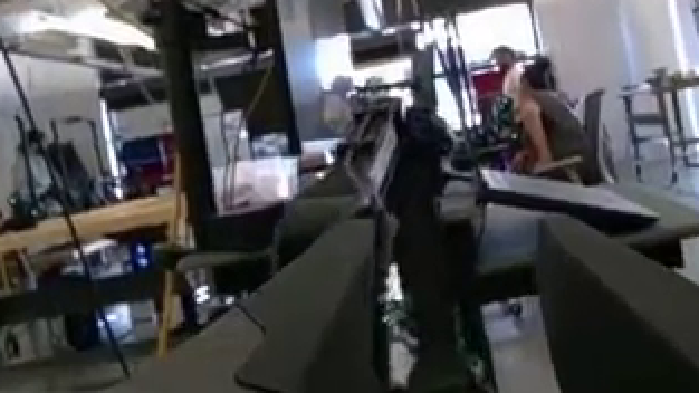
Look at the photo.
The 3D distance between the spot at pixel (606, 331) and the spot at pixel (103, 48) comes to 5.7 metres.
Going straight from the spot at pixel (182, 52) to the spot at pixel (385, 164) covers 0.7 metres.
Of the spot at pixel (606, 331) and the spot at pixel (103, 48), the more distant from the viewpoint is the spot at pixel (103, 48).
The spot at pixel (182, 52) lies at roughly 1.1 metres from the camera.
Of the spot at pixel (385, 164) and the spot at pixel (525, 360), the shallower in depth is the spot at pixel (385, 164).
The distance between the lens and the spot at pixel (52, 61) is 5.2 metres.
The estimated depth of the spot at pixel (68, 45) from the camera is 5.3 metres.
